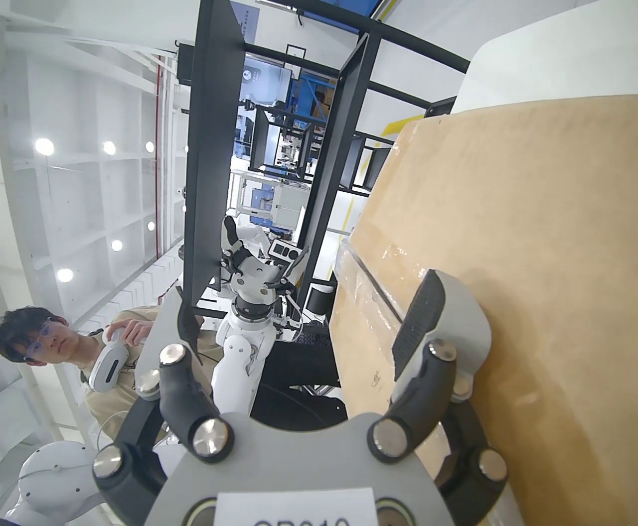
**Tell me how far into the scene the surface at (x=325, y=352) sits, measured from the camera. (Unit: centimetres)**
85.7

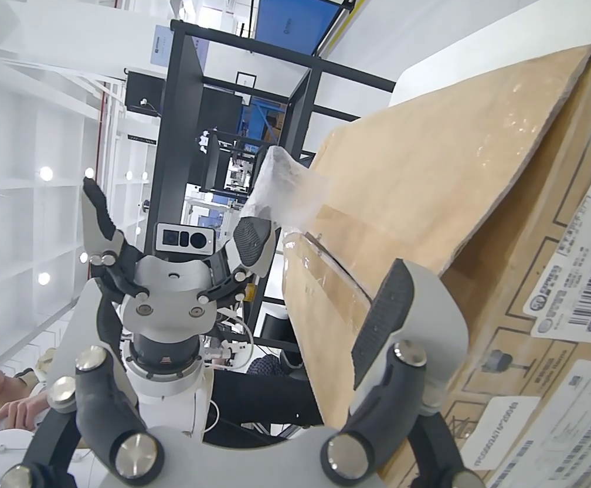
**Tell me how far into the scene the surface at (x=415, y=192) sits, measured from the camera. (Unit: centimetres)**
14.5

